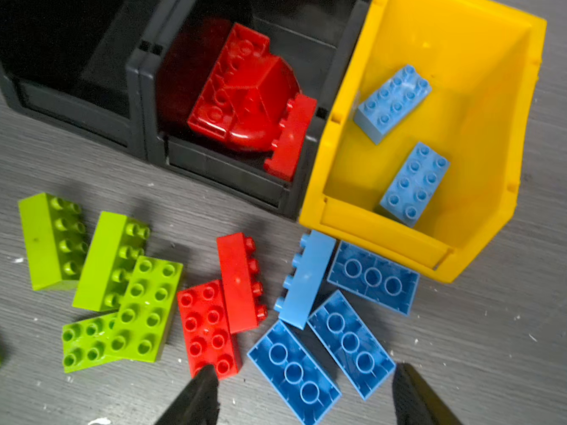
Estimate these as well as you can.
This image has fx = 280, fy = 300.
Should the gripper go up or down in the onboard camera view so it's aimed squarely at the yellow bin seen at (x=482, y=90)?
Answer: up
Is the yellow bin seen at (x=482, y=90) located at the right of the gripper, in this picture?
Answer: yep
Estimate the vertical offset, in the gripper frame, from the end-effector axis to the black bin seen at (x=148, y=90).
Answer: 7.2 cm up
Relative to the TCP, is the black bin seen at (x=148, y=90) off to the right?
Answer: nope
